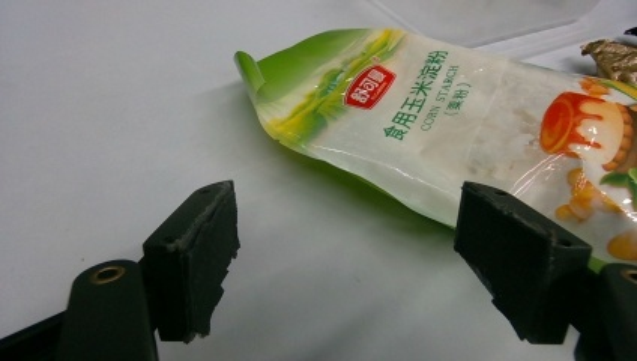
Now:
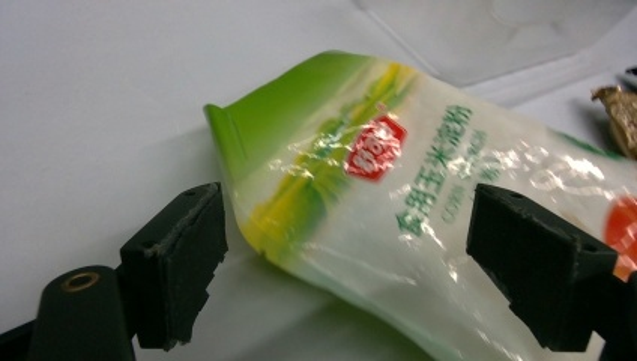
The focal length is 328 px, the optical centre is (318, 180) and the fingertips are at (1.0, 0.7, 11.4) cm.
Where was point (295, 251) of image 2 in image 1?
[302, 146]
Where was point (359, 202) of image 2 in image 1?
[354, 121]
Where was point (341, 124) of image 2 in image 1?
[342, 71]
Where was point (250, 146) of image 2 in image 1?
[271, 90]
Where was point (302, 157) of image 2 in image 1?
[310, 94]
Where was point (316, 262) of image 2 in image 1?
[319, 154]
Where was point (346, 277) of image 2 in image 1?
[342, 163]
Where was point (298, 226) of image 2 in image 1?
[306, 133]
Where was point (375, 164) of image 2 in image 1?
[368, 97]
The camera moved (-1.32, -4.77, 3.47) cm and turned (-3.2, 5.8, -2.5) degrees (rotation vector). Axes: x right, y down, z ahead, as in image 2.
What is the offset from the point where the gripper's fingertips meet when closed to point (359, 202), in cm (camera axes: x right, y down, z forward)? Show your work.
Match in image 1: (354, 121)
Lens distortion: small
Corrected for the turn = (354, 121) rotated by (3.2, -5.8, 2.5) degrees = (324, 103)
Disparity in y = 103 − 202 = -99 px
Pixels from centre = 103 − 180 = -77 px
Depth = (focal length × move down − pixels from centre × move ahead) ÷ disparity = (328 × (-4.77) − (-77) × 3.47) ÷ (-99) = (-1564.56 − (-267.19)) ÷ (-99) = -1297.37 ÷ (-99) = 13.1 cm
Right of the camera = (x − centre x) × depth ÷ focal length = (359 − 318) × 13.1 ÷ 328 = 1.6 cm
Down from the camera = (y − centre y) × depth ÷ focal length = (202 − 180) × 13.1 ÷ 328 = 0.9 cm
Offset = (right, down, depth) − fingertips = (1.6, 0.9, 13.1) − (1.0, 0.7, 11.4) = (0.6, 0.2, 1.7) cm
Between the fingers? no
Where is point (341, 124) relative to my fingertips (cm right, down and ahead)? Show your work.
Match in image 1: (342, 71)
Lens distortion: small
Corrected for the turn = (342, 71) rotated by (3.2, -5.8, 2.5) degrees = (314, 51)
Disparity in y = 51 − 124 = -73 px
Pixels from centre = 51 − 180 = -129 px
Depth = (focal length × move down − pixels from centre × move ahead) ÷ disparity = (328 × (-4.77) − (-129) × 3.47) ÷ (-73) = (-1564.56 − (-447.63)) ÷ (-73) = -1116.93 ÷ (-73) = 15.3 cm
Right of the camera = (x − centre x) × depth ÷ focal length = (341 − 318) × 15.3 ÷ 328 = 1.1 cm
Down from the camera = (y − centre y) × depth ÷ focal length = (124 − 180) × 15.3 ÷ 328 = -2.6 cm
Offset = (right, down, depth) − fingertips = (1.1, -2.6, 15.3) − (1.0, 0.7, 11.4) = (0.1, -3.3, 3.9) cm
Between the fingers? no
